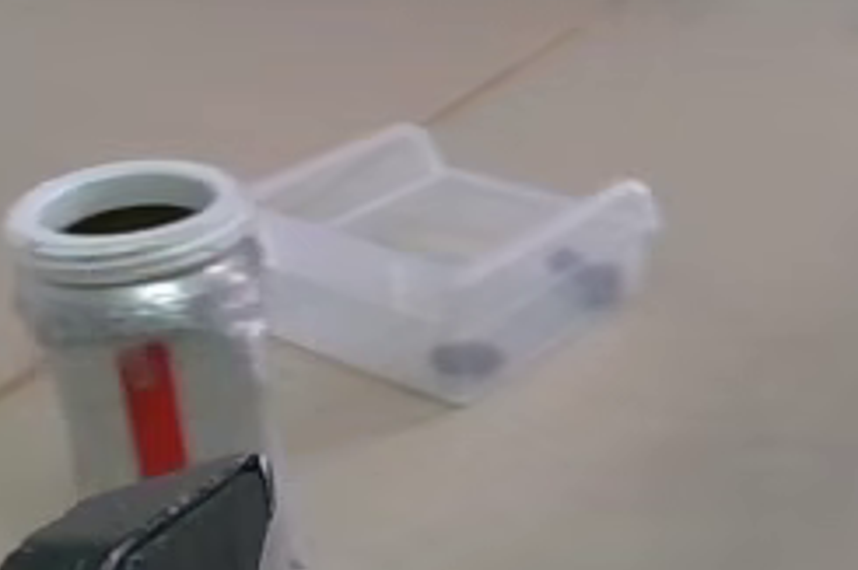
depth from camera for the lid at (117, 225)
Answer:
Roughly 26.8 centimeters.
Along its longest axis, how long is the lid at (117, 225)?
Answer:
Roughly 4.4 centimeters.
